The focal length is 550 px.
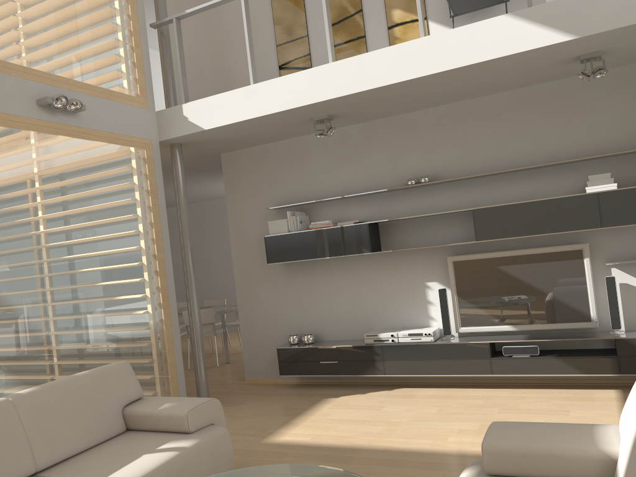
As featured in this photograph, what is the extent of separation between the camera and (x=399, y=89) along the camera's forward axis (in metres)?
4.59

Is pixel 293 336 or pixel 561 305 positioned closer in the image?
pixel 561 305

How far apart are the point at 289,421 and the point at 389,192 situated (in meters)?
2.42

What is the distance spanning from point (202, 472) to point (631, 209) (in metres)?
3.75

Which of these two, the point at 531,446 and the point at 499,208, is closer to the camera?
the point at 531,446

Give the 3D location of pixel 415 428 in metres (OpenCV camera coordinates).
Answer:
(0.75, 1.46, 4.23)

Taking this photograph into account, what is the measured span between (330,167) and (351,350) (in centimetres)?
193

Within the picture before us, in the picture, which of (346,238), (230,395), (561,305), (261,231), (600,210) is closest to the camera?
(600,210)

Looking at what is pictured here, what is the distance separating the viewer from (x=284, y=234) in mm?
5809

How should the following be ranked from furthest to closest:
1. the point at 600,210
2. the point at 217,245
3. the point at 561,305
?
the point at 217,245
the point at 561,305
the point at 600,210

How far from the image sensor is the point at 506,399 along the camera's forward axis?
4.70 meters

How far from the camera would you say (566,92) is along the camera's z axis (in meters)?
4.86

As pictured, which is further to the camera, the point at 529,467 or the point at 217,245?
the point at 217,245

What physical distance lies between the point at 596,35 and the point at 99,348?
4.45m

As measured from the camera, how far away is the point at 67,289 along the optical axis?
4340 mm

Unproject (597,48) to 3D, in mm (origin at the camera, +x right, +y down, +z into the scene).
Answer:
(2076, -1416, 4096)

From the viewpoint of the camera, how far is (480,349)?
4.96 m

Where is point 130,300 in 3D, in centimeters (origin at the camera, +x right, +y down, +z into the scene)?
(-167, 56, 492)

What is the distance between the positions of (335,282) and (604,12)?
3.43 meters

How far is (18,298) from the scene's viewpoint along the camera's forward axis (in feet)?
13.0

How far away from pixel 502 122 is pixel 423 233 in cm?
127

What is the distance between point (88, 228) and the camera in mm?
4590

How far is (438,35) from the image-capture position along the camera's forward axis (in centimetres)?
424
